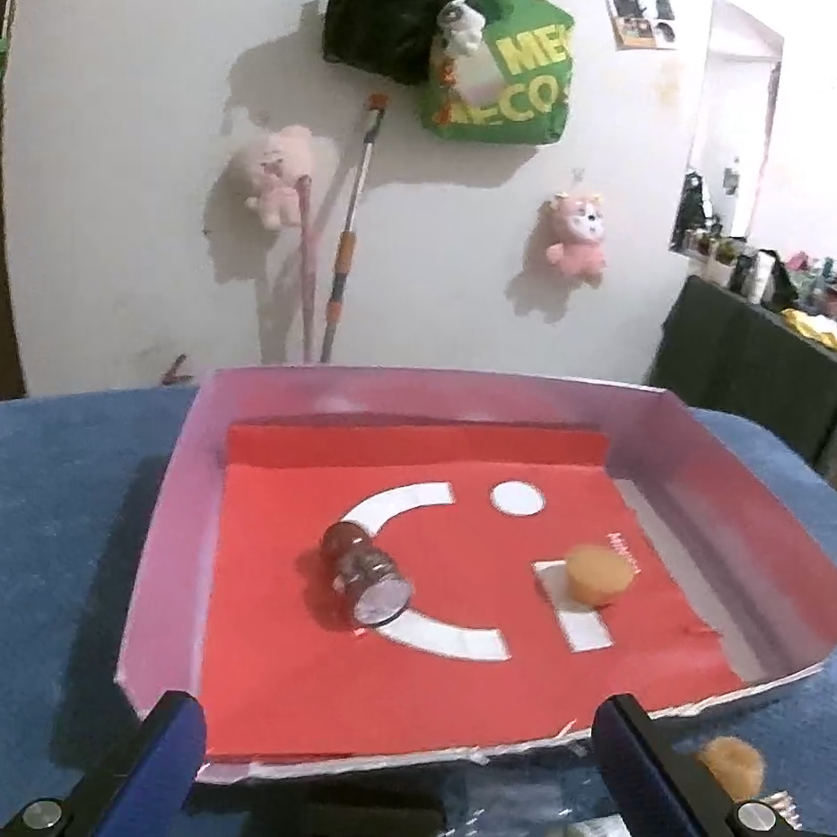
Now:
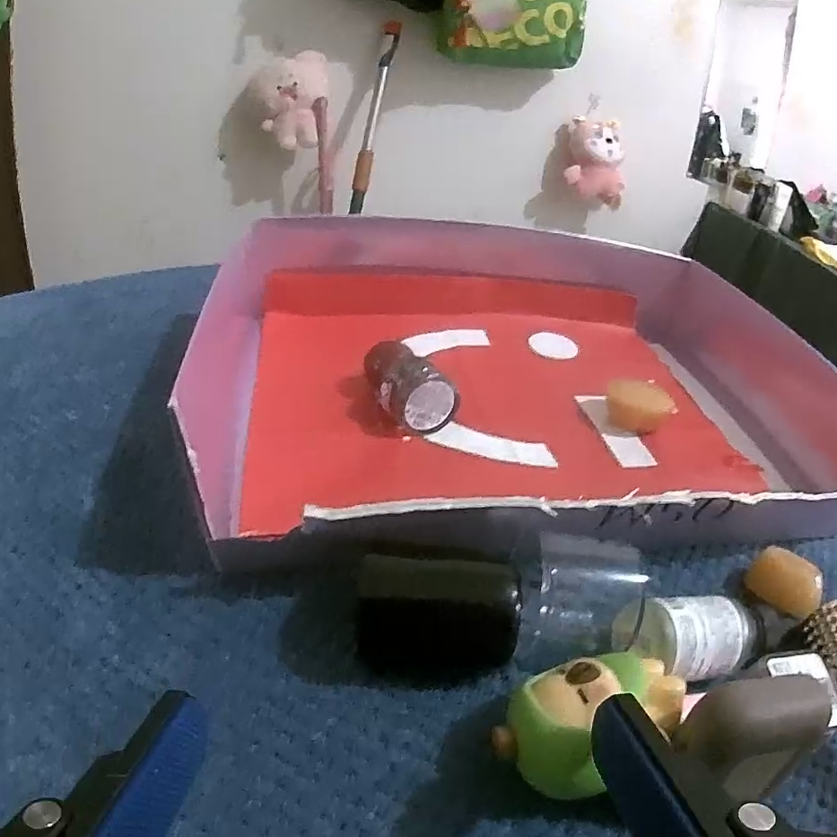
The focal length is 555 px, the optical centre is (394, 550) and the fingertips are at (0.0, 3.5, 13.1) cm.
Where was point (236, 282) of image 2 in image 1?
[201, 433]
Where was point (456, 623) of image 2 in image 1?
out of view
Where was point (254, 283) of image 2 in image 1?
[218, 434]
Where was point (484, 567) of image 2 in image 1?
[414, 813]
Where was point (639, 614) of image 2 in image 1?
out of view
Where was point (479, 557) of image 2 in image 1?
[410, 803]
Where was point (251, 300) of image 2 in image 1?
[215, 450]
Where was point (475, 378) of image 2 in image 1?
[435, 548]
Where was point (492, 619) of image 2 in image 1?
out of view
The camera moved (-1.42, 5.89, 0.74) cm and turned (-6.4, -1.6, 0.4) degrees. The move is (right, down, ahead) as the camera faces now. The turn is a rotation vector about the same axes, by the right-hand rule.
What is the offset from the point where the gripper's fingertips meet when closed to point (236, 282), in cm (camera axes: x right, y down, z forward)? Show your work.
Match in image 1: (201, 433)
Lens distortion: too large to triangulate
Depth by eye ~ 24.0 cm
Right of the camera ~ -7.7 cm
Down from the camera ~ -13.1 cm
Offset = (right, down, depth) - fingertips = (-7.7, -13.1, 24.0) - (0.0, 3.5, 13.1) = (-7.7, -16.6, 10.9) cm
Between the fingers? no
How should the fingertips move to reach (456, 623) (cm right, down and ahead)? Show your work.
Match in image 1: out of view, so can't triangulate
Depth by eye ~ 14.8 cm
Right of the camera = (x - centre x) * depth / focal length = (456 - 394) * 14.8 / 555 = 1.7 cm
Down from the camera = (y - centre y) * depth / focal length = (623 - 550) * 14.8 / 555 = 1.9 cm
Offset = (right, down, depth) - fingertips = (1.7, 1.9, 14.8) - (0.0, 3.5, 13.1) = (1.7, -1.6, 1.7) cm
Between the fingers? no
